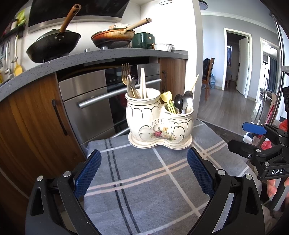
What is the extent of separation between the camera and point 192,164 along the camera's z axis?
9.6cm

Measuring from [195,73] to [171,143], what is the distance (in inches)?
34.68

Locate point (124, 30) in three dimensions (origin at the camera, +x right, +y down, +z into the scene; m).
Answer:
(-0.121, -0.545, 0.517)

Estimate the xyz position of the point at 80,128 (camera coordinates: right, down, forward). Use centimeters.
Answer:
(-27.1, 3.8, 41.1)

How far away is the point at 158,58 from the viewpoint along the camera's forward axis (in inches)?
25.03

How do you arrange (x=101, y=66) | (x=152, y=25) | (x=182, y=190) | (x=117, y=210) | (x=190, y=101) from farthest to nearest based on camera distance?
(x=152, y=25) → (x=101, y=66) → (x=190, y=101) → (x=182, y=190) → (x=117, y=210)

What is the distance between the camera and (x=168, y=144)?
28.6cm

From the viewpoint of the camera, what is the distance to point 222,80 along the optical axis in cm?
260.5

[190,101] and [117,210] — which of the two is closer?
[117,210]

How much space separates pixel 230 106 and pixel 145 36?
194.7 cm

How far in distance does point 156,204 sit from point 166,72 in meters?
0.763

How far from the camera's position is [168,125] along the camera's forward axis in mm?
250

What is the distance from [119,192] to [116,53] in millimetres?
470

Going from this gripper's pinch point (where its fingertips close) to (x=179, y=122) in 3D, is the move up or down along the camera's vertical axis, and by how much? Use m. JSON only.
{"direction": "up", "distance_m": 0.029}

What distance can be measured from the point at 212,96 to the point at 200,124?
7.352 ft

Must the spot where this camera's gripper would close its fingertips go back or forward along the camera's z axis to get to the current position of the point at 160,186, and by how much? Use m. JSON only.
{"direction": "forward", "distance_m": 0.075}

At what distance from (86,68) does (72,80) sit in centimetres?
9.2

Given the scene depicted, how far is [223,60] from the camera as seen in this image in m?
2.288

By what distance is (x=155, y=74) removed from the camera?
652 millimetres

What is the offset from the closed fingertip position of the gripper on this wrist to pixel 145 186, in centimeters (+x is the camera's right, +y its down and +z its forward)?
(0.2, 10.9, 7.7)

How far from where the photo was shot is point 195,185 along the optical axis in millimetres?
194

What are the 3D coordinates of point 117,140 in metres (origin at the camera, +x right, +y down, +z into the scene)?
(-0.085, 0.067, 0.340)

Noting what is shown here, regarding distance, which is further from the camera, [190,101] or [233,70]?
[233,70]

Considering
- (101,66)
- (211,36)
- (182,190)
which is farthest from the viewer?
(211,36)

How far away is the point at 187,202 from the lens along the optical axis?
16.4cm

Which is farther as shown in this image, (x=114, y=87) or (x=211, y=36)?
(x=211, y=36)

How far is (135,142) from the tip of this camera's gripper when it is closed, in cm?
17.5
